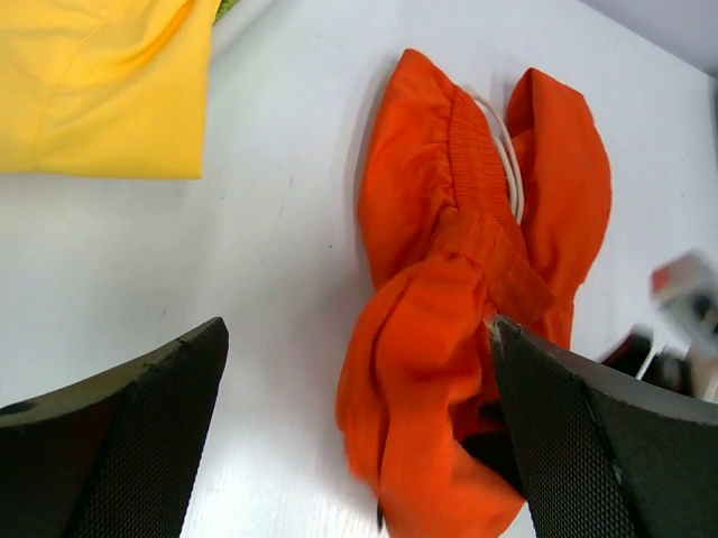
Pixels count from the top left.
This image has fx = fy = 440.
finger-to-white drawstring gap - 34.0cm
